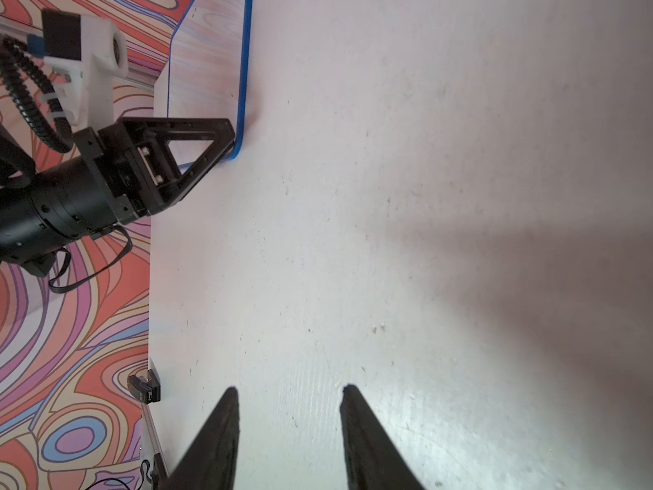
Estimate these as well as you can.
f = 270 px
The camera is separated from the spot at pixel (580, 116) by 0.096 metres.
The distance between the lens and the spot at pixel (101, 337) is 0.593 metres.
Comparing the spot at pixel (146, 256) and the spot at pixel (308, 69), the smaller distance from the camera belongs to the spot at pixel (308, 69).
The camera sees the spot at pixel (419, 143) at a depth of 0.133 metres.
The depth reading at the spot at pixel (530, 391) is 0.105 metres.
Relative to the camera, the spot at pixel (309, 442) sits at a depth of 0.189 metres.
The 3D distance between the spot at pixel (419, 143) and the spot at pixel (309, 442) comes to 0.188 metres.
